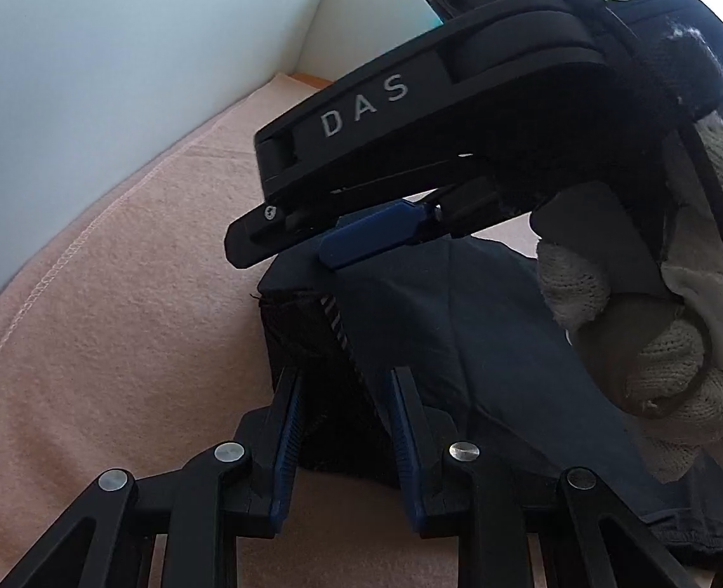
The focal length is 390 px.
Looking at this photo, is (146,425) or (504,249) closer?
(146,425)

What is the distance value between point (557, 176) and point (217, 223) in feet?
0.57

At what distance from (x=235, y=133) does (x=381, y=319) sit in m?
0.20

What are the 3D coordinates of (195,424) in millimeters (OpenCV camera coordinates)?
(-60, 48, 127)

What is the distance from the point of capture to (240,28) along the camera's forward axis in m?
0.26

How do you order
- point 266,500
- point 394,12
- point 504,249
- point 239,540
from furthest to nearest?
point 394,12
point 504,249
point 239,540
point 266,500

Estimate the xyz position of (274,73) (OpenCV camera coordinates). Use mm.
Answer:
(-106, -272, 420)

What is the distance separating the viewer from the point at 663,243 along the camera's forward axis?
2.95 inches

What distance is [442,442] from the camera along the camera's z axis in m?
0.08

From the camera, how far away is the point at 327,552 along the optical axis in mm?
113

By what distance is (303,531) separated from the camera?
0.381 feet

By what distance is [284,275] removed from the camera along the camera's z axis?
19.3 cm

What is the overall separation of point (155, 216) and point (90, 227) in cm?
3.8

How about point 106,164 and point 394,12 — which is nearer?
point 106,164

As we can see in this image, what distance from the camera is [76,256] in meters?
0.15

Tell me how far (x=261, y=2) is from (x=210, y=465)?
36.2 centimetres

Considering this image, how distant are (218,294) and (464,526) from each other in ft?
0.47

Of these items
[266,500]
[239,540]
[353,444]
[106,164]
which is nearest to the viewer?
[266,500]

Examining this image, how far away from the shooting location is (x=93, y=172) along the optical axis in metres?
0.17

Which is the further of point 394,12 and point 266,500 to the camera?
point 394,12

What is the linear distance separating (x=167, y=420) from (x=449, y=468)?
101mm

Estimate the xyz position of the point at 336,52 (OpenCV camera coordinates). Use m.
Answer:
(-0.034, -0.348, 0.486)

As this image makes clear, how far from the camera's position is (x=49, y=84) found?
0.10m
